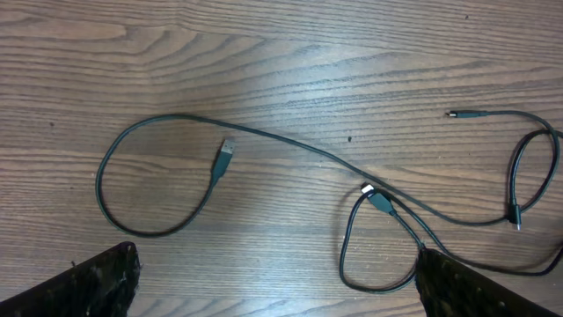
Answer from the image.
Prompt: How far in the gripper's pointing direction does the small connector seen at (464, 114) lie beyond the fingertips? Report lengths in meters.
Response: About 0.232 meters

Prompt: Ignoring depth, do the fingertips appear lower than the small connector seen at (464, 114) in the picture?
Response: Yes

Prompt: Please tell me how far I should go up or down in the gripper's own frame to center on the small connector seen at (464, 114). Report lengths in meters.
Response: 0.021 meters down

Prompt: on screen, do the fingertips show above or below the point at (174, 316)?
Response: Above

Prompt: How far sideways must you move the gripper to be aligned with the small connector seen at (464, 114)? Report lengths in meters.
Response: 0.200 meters to the right

